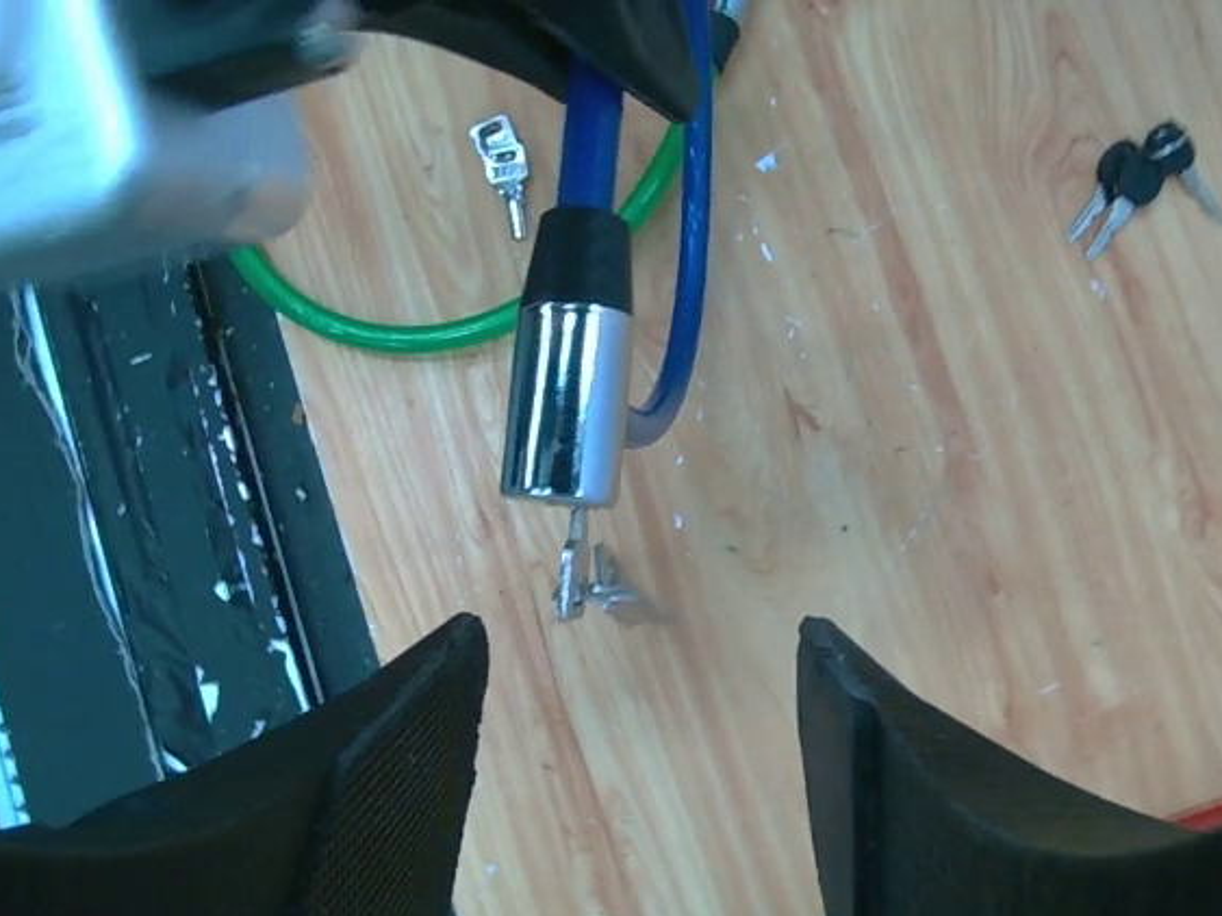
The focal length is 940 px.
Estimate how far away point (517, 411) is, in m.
0.19
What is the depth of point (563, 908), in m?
0.39
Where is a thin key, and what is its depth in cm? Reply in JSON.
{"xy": [1140, 179], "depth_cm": 41.7}
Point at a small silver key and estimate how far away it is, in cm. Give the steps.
Position in the image: (495, 135)
Opposite edges: (488, 121), (526, 210)
Size in pixels = √((526 - 488)² + (210 - 121)²) = 97 px
True size ≈ 4.3 cm
Depth = focal length · true size / size in pixels = 940 · 4.3 / 97 = 41.7 cm
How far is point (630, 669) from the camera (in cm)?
39.6
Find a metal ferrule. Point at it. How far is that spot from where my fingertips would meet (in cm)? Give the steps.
Where the fingertips would meet: pixel (644, 638), depth ≈ 14.9 cm
Metal ferrule: pixel (571, 357), depth ≈ 18.7 cm
Forward = object depth - fingertip depth = 18.7 - 14.9 = 3.8 cm
Right of the fingertips ≈ -1.6 cm
Down from the fingertips ≈ -5.1 cm
Straight-line distance = √(forward² + right² + down²) = √(3.8² + (-1.6)² + (-5.1)²) = 6.6 cm
